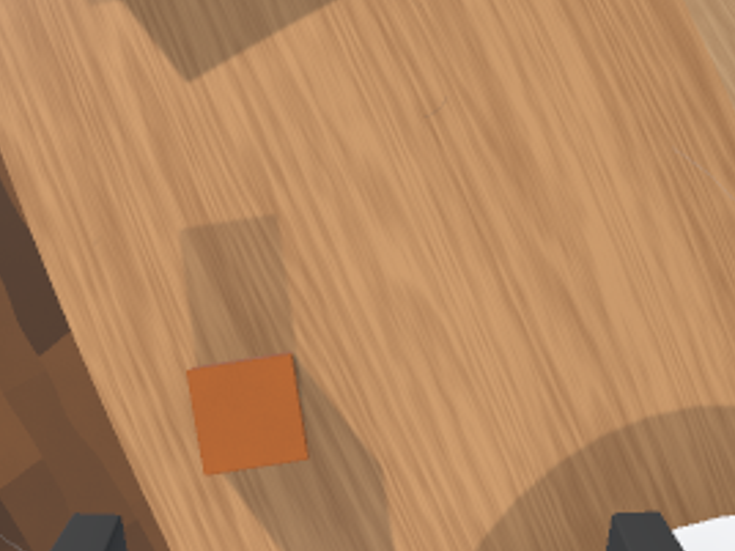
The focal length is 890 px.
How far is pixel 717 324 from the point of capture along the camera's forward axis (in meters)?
0.26

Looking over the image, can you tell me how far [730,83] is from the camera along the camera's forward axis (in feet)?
3.99

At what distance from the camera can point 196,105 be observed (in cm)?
24.7

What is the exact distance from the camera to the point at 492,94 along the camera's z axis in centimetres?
25.5

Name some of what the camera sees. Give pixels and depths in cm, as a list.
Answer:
- cube [248,412]: 21.7 cm

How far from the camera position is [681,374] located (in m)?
0.26

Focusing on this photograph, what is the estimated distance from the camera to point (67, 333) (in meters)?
0.24

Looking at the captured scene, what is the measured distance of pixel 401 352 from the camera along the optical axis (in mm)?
248
